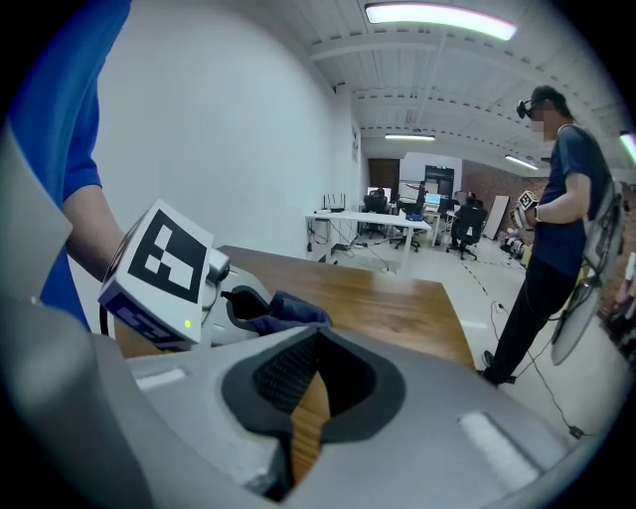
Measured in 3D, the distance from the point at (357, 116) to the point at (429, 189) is 3.6m.
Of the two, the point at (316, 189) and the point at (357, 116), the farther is the point at (357, 116).
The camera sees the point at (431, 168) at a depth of 4.0m.
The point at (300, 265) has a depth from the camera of 0.6m.
